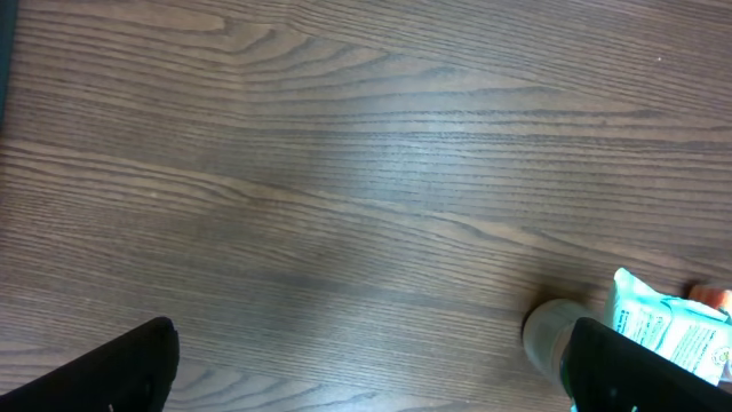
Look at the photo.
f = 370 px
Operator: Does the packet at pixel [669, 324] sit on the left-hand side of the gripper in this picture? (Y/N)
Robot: N.
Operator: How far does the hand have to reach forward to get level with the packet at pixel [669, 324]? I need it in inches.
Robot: 4 inches.
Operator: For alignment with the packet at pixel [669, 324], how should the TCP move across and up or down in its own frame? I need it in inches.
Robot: 7 inches to the right / 3 inches down.
